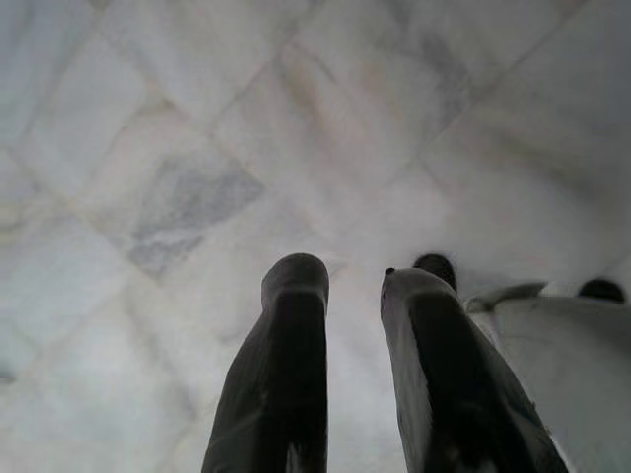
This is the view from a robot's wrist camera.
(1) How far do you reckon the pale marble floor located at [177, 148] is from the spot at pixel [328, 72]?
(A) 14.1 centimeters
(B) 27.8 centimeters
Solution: (B)
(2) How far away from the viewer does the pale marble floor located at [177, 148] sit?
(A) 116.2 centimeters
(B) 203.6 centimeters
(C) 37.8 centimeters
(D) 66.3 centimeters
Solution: (D)
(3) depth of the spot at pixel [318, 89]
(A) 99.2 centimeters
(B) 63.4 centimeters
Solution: (B)
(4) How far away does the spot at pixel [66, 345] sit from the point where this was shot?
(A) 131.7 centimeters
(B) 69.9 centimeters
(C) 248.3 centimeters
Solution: (B)
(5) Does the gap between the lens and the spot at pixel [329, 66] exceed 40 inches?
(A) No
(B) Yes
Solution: (A)
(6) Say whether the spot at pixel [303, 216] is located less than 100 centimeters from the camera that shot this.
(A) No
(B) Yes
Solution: (B)
